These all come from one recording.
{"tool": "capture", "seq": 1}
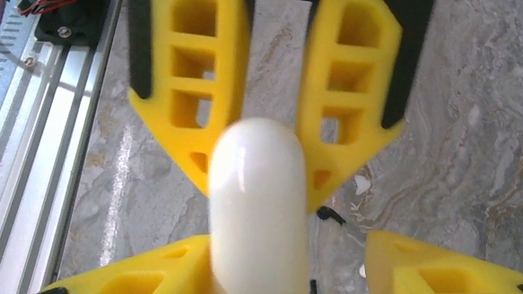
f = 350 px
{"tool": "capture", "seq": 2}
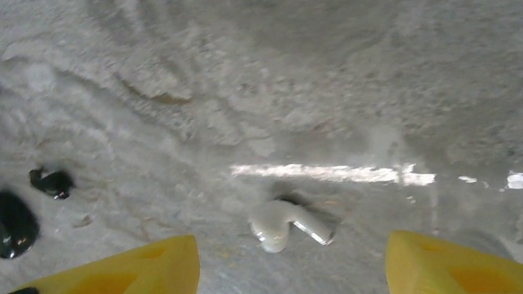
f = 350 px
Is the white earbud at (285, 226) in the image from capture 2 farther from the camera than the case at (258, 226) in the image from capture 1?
yes
